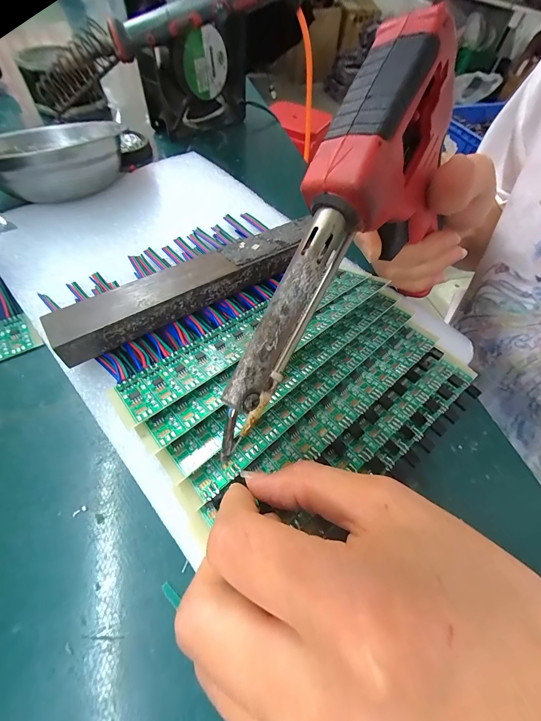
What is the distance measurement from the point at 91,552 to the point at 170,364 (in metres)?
0.089

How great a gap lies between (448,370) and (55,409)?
0.729 feet

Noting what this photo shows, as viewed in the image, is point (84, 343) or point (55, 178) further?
point (55, 178)

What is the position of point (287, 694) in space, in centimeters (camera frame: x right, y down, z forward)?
(0.4, 7.0, 6.2)

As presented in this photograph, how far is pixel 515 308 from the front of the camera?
19.8 centimetres

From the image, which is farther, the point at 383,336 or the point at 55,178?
the point at 55,178

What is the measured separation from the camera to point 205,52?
31.2cm

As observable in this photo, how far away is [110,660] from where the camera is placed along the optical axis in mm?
112

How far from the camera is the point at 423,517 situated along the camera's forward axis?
0.088m

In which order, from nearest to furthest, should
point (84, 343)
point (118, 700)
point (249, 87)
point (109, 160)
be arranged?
point (118, 700), point (84, 343), point (109, 160), point (249, 87)

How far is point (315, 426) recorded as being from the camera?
0.485 ft

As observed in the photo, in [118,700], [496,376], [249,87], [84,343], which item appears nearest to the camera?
[118,700]

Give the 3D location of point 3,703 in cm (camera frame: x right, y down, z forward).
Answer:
(-9.3, 12.0, 10.4)

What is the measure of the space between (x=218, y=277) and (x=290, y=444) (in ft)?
0.336

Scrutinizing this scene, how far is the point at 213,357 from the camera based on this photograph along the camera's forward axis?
0.501 ft

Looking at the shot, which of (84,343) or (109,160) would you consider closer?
(84,343)

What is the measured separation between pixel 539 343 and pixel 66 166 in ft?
1.141

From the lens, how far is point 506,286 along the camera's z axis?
0.202 meters

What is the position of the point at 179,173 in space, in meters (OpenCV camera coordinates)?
(-0.086, -0.176, 0.280)

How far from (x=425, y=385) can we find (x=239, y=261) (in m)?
0.131

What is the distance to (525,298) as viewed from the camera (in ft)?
0.629

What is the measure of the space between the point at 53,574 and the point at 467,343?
0.255m

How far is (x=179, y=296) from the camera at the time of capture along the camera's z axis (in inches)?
6.52
